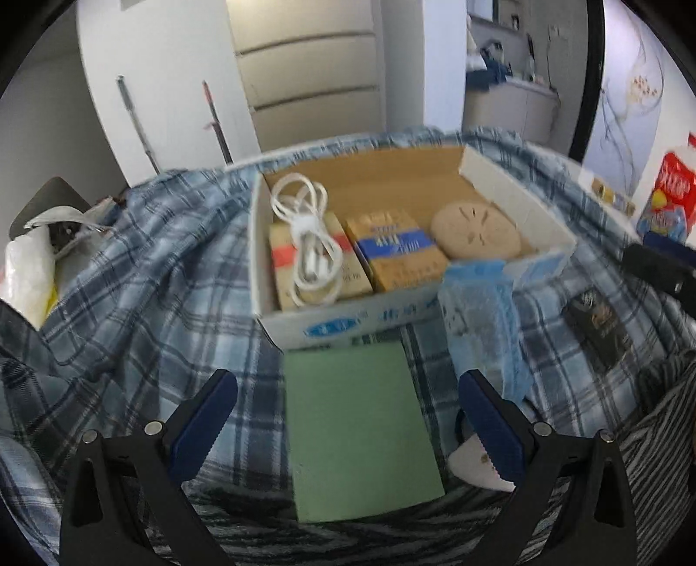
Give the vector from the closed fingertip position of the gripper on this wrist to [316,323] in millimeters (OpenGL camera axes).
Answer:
(-16, 19, -11)

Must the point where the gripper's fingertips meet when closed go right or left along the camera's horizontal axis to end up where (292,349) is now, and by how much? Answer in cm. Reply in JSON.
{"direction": "left", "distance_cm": 3.3}

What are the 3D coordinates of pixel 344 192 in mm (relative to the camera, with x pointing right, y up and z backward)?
(-3, 107, -270)

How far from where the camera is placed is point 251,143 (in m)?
1.082

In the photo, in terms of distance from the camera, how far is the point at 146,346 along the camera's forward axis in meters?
0.163

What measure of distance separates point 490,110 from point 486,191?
1322mm

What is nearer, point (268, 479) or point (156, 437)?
point (156, 437)

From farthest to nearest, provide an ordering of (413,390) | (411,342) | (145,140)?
(145,140) → (411,342) → (413,390)

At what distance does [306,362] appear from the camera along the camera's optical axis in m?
0.146

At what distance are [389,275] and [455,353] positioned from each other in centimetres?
6.3

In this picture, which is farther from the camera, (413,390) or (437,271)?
(437,271)

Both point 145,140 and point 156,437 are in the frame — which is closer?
point 156,437

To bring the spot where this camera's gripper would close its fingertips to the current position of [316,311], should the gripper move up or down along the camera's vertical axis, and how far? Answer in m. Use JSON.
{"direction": "up", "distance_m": 0.026}

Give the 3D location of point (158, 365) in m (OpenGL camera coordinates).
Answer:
(-0.142, -0.053, -0.158)

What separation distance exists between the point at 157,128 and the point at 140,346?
1578mm

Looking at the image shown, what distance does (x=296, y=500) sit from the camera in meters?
0.093

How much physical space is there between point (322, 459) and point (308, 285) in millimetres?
95

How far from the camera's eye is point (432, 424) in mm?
130

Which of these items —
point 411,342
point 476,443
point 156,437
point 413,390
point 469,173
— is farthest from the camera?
point 469,173

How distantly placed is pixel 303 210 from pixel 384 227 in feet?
0.208

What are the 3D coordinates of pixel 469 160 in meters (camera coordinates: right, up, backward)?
(0.143, 0.156, -0.264)

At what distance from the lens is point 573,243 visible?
0.155 metres

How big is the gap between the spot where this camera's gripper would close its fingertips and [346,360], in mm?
18

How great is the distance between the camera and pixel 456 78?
0.892 m

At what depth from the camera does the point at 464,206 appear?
22.0 cm

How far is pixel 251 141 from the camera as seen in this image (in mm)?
1069

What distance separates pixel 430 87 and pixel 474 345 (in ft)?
4.329
